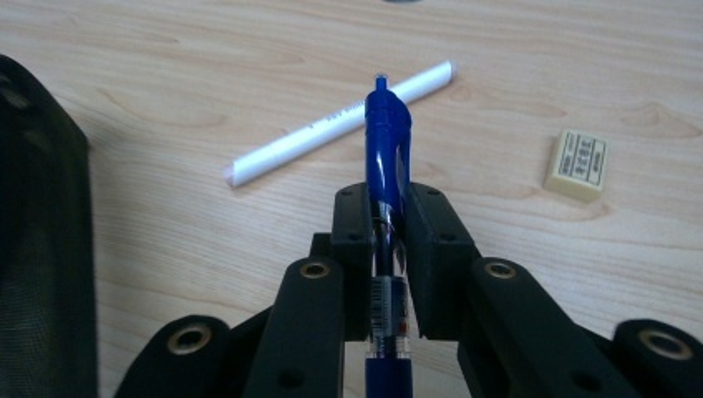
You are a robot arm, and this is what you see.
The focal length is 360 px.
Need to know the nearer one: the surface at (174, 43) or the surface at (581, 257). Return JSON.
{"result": "surface at (581, 257)"}

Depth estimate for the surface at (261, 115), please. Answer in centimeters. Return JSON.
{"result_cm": 21.6}

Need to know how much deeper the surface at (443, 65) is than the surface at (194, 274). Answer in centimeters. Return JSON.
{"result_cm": 4.5}

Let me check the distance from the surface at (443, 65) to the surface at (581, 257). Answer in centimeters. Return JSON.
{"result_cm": 12.6}

